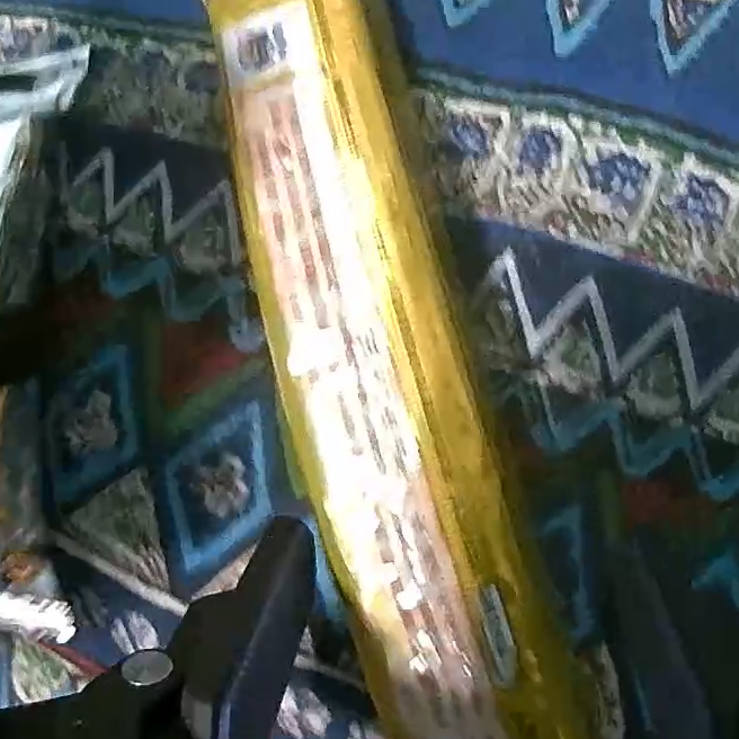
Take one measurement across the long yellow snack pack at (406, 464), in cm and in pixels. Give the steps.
Physical span ≈ 3.3 cm
Edges: (304, 495), (498, 437)
Span in the image = √((498 − 304)² + (495 − 437)²) = 202 px
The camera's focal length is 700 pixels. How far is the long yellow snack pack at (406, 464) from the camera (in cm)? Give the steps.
Depth = focal length × physical span ÷ span in the image = 700 × 3.3 ÷ 202 = 11.4 cm
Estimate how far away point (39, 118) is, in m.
0.136
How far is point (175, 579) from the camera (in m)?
0.139
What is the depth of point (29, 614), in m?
0.127
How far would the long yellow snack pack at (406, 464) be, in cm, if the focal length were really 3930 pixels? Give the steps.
Depth = focal length × physical span ÷ span in the image = 3930 × 3.3 ÷ 202 = 64.2 cm
